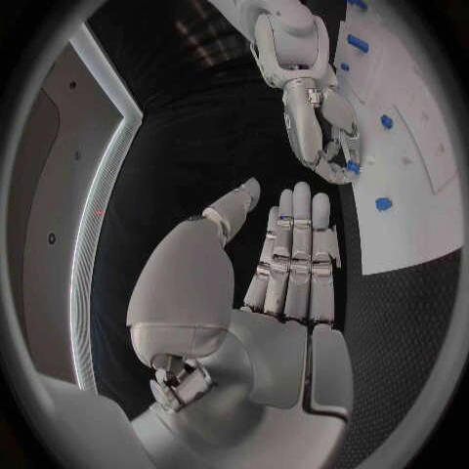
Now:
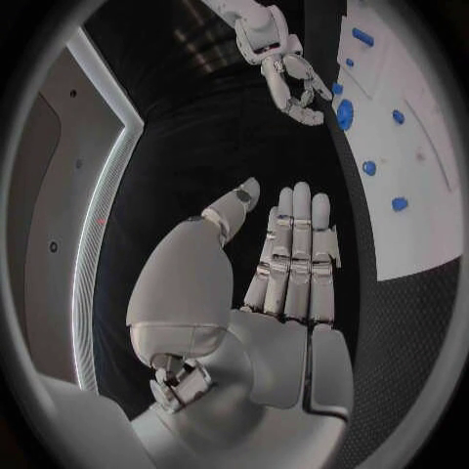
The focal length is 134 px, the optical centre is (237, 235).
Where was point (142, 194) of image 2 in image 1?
[140, 186]
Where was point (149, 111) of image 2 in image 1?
[149, 103]
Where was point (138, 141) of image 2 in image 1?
[137, 131]
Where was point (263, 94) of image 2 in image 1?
[263, 89]
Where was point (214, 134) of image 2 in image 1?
[213, 128]
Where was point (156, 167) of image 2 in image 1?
[155, 159]
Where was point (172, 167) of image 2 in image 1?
[171, 159]
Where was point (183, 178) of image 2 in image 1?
[181, 170]
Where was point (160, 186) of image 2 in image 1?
[159, 177]
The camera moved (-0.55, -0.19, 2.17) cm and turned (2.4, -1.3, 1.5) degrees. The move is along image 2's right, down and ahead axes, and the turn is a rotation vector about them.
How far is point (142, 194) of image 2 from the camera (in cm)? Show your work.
Same point in image 1: (140, 186)
Lens distortion: too large to triangulate
Depth by eye ≈ 86.2 cm
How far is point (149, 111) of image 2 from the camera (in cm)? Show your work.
Same point in image 1: (149, 103)
Lens distortion: too large to triangulate
Depth by eye ≈ 114.2 cm
